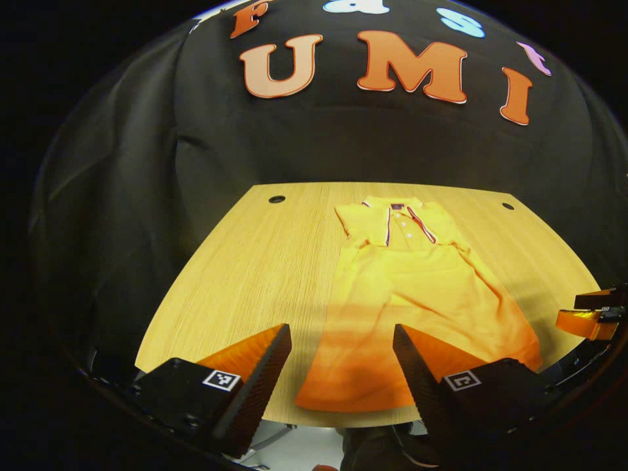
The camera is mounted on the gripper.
Need depth of the surface at x=400, y=218 from the camera.
1) 19.9 inches 2) 35.0 inches
Answer: 1)
Need depth of the wooden table at x=243, y=267 from the camera.
1) 5.5 inches 2) 11.3 inches 3) 16.1 inches 4) 7.9 inches
Answer: 3)
Need depth of the yellow-orange polo shirt at x=406, y=295 from the camera.
1) 29.6 inches 2) 7.2 inches 3) 11.5 inches 4) 18.5 inches
Answer: 3)
Need depth of the surface at x=432, y=252 from the camera.
1) 14.6 inches 2) 26.6 inches
Answer: 1)
Need depth of the surface at x=294, y=271 from the camera.
1) 5.1 inches 2) 7.4 inches 3) 15.3 inches 4) 10.6 inches
Answer: 3)
